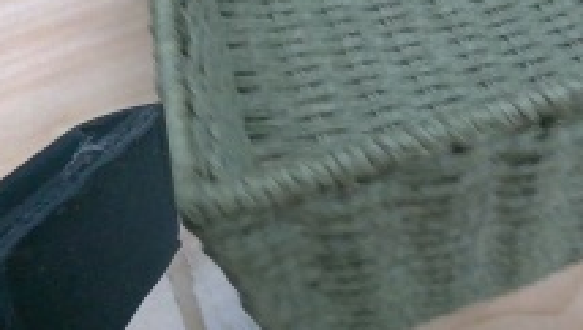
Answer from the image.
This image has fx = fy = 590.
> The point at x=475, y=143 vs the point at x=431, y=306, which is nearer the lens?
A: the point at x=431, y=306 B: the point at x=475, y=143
B
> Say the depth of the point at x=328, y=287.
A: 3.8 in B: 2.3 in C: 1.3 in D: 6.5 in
D
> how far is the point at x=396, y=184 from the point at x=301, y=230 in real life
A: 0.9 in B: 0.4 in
A
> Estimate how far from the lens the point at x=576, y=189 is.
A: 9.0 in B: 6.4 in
B
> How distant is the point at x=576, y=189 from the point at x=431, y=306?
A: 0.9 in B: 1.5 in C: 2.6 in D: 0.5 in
C
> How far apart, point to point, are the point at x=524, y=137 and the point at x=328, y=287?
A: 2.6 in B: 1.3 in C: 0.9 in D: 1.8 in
A
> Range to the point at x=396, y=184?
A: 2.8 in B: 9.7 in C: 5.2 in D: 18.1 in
C
